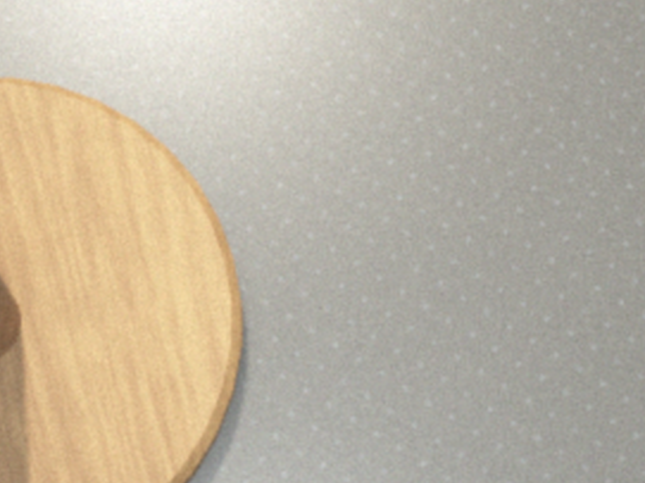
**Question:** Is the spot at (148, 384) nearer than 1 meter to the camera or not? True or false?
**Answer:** True.

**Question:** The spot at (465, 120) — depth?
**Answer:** About 0.646 meters.

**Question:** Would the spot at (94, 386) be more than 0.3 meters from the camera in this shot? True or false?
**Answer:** True.

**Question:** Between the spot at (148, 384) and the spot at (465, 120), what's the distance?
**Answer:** Around 0.133 meters.

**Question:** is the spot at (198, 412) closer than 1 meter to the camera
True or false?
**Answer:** True.

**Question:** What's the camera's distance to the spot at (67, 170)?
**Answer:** 0.627 meters or so.

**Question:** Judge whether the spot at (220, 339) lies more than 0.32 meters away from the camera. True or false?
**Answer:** True.

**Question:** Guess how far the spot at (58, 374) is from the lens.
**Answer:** About 0.609 meters from the camera.

